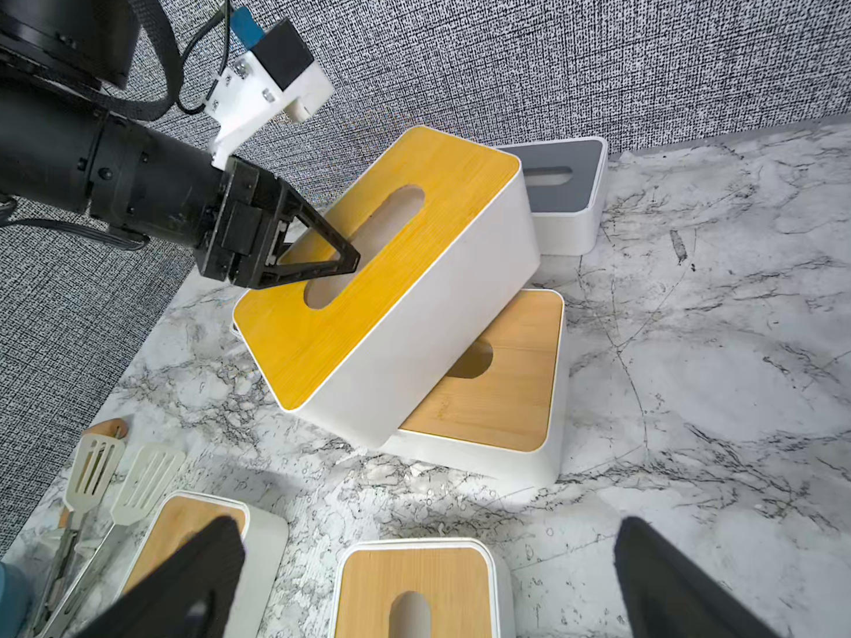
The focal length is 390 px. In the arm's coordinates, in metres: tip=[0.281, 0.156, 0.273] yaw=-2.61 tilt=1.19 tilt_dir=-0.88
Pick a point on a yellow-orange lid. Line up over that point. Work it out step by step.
Yellow-orange lid: at (387, 273)
Going straight down, the gripper lands at: (561, 628)
Gap right in the image ≈ -0.051 m
Gap up in the image ≈ 0.158 m
Image right, in the arm's axes = (cos(yaw), sin(yaw)) = (cos(-2.61), sin(-2.61)) = (-0.862, -0.507)
Image up, in the arm's axes = (-sin(yaw), cos(yaw)) = (0.507, -0.862)
Move = gap right * image right + gap up * image up = -0.051 * (-0.862, -0.507) + 0.158 * (0.507, -0.862) = (0.124, -0.110) m
Target = tip + move = (0.281, 0.156) + (0.124, -0.110) = (0.405, 0.046) m
Distance to move = sqrt(0.124^2 + (-0.110)^2) = 0.166 m
Lined up before the move (within 0.02 m)? 0.166 >= 0.02, so no
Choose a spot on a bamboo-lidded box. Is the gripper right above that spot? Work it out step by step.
Bamboo-lidded box: at (496, 381)
Going straight down, the gripper lands at: (561, 628)
Gap right in the image ≈ -0.009 m
Gap up in the image ≈ 0.136 m
Image right, in the arm's axes = (cos(yaw), sin(yaw)) = (cos(-2.61), sin(-2.61)) = (-0.862, -0.507)
Image up, in the arm's axes = (-sin(yaw), cos(yaw)) = (0.507, -0.862)
Move = gap right * image right + gap up * image up = -0.009 * (-0.862, -0.507) + 0.136 * (0.507, -0.862) = (0.077, -0.113) m
Target = tip + move = (0.281, 0.156) + (0.077, -0.113) = (0.358, 0.043) m
Distance to move = sqrt(0.077^2 + (-0.113)^2) = 0.137 m
Lined up (within 0.02 m)? 0.137 >= 0.02, so no
